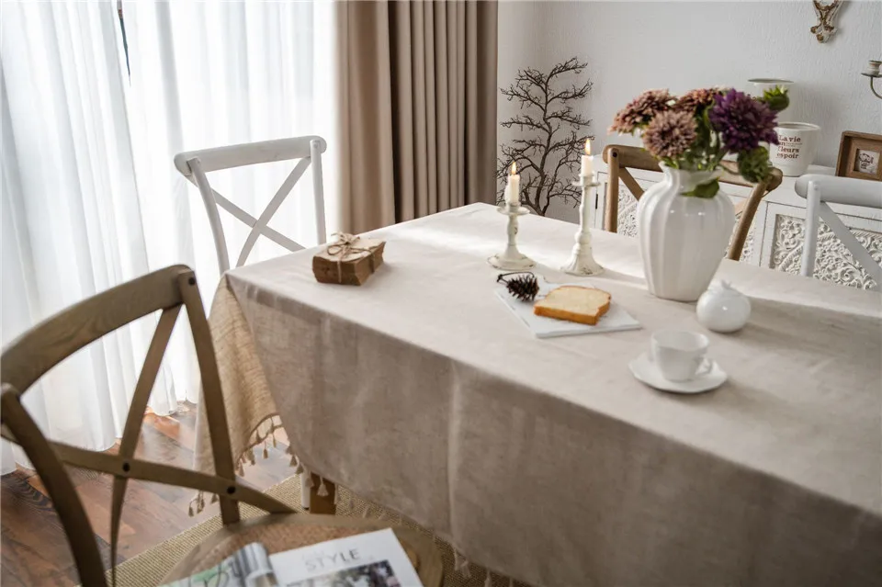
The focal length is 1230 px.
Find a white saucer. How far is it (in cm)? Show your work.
Position in the image: (675, 387)
Opposite edges: (628, 366), (724, 382)
Span in pixels = sqrt((724 - 628)^2 + (382 - 366)^2) = 97 px
Physical span: about 14.3 cm
Depth = focal length * physical span / span in pixels = 1230 * 14.3 / 97 = 181.3 cm
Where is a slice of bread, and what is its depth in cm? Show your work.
Position in the image: (574, 304)
Opposite edges: (533, 305), (608, 303)
Span in pixels = sqrt((608 - 533)^2 + (305 - 303)^2) = 75 px
Physical span: about 12.6 cm
Depth = focal length * physical span / span in pixels = 1230 * 12.6 / 75 = 206.6 cm
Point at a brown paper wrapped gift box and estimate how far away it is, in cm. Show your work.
Position in the image: (348, 262)
Opposite edges: (312, 273), (382, 252)
Span in pixels = sqrt((382 - 312)^2 + (273 - 252)^2) = 73 px
Physical span: about 13.2 cm
Depth = focal length * physical span / span in pixels = 1230 * 13.2 / 73 = 222.4 cm
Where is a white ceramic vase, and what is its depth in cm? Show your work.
Position in the image: (683, 233)
Opposite edges: (677, 299), (688, 171)
Span in pixels = sqrt((688 - 677)^2 + (299 - 171)^2) = 128 px
Physical span: about 21.7 cm
Depth = focal length * physical span / span in pixels = 1230 * 21.7 / 128 = 208.5 cm
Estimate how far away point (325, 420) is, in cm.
218.0
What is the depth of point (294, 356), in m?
2.188
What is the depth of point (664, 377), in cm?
181.6
